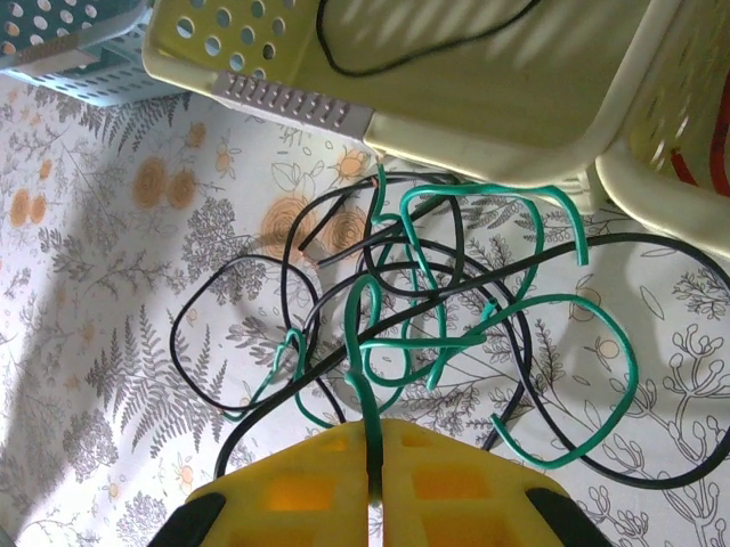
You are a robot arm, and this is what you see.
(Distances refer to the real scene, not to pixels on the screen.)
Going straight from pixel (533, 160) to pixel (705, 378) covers 0.111 metres.
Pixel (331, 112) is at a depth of 0.141 metres.
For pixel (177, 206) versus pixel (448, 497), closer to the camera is pixel (448, 497).
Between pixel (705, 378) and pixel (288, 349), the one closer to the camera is pixel (705, 378).
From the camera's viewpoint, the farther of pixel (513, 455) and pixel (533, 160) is pixel (513, 455).
